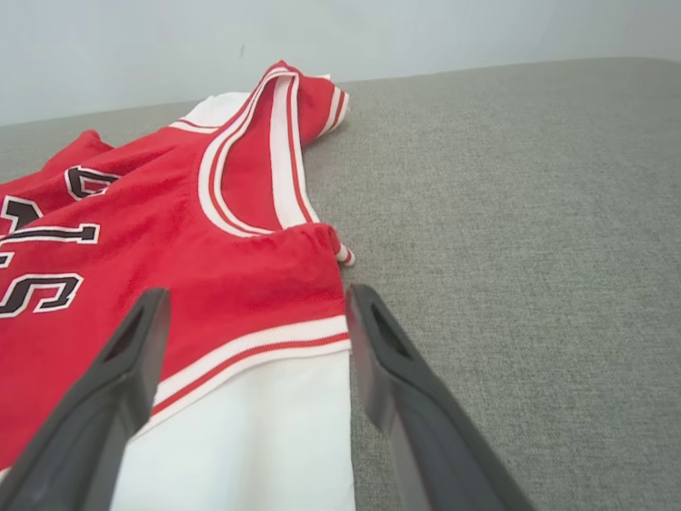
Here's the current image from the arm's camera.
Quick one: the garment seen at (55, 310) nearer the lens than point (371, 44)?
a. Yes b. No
a.
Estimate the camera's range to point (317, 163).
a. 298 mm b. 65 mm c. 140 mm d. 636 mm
a.
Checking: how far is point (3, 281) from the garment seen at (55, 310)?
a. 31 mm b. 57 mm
a.
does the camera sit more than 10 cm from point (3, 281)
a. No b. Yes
b.
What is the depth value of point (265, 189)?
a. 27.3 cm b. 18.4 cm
a.
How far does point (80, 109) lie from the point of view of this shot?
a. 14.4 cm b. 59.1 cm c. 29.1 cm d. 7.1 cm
b.
